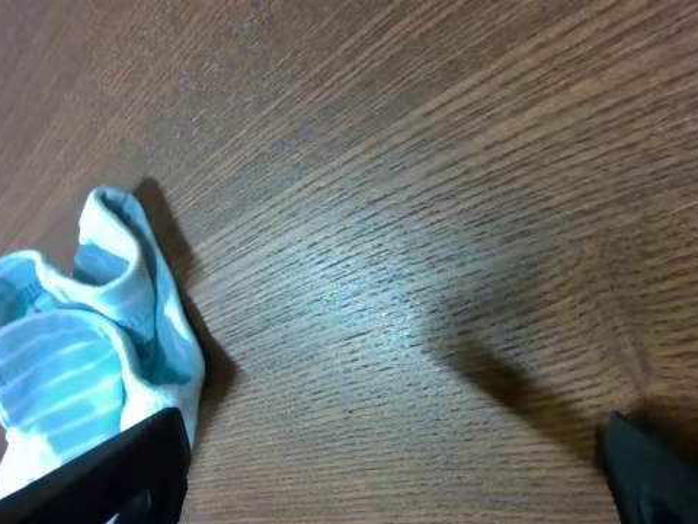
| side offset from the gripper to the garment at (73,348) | 0.130 m left |
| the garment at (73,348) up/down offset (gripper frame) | 0.035 m down |
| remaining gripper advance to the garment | 0.078 m |
